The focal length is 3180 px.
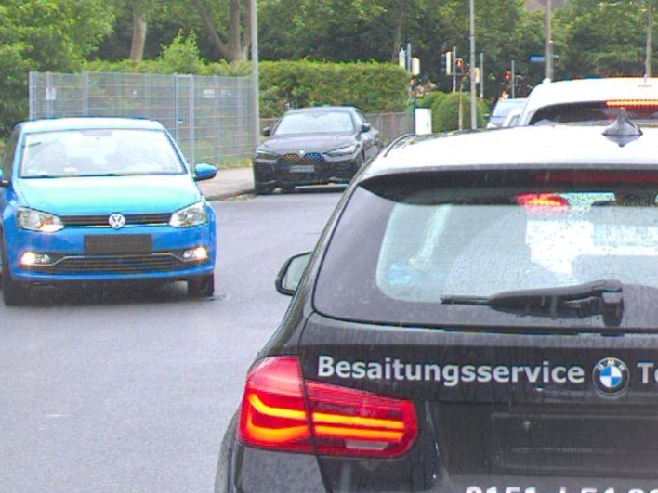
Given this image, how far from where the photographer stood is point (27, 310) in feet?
80.0

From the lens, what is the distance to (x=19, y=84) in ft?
183

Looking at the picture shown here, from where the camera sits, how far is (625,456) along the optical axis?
6268 mm

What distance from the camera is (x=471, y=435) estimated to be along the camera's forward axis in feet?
20.5

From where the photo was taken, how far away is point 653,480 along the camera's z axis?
630cm

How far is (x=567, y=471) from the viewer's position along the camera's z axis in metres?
6.25

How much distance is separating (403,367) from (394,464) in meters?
0.21

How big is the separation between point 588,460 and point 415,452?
34cm

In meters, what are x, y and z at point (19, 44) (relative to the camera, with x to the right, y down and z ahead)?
(-5.08, -3.31, 52.58)

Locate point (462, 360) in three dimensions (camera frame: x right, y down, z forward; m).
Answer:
(0.26, 0.22, 6.27)

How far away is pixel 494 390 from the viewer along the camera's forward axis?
6223 millimetres

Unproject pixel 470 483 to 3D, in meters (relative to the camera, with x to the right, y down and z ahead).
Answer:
(0.28, 0.46, 6.29)

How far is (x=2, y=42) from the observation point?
52.6 metres

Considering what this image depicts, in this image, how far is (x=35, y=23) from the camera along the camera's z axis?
172 ft

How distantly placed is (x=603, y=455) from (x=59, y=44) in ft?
155
